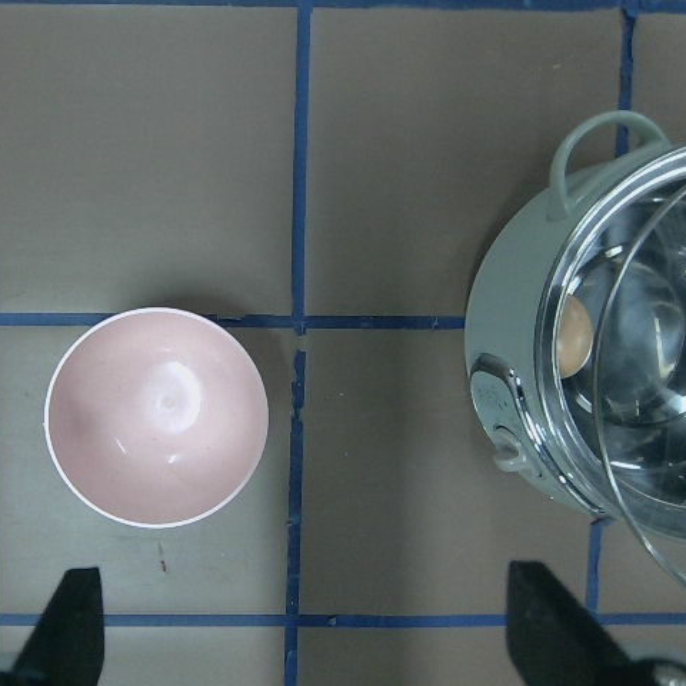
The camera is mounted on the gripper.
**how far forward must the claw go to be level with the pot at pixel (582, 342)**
The pot at pixel (582, 342) is 28.1 centimeters ahead.

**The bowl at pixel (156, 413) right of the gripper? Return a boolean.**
false

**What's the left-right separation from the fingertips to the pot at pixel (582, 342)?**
20.9 centimeters right, roughly.

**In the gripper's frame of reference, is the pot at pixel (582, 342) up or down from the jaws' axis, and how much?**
The gripper's vertical error to the pot at pixel (582, 342), expressed in its own frame, is 3.0 centimeters up.

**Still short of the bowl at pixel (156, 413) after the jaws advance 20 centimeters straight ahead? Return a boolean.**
true

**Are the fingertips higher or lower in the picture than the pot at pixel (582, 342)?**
The fingertips are lower in the picture.

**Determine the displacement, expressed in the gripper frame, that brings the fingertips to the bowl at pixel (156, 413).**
It's 8.2 centimeters left, 3.1 centimeters down and 34.0 centimeters forward.

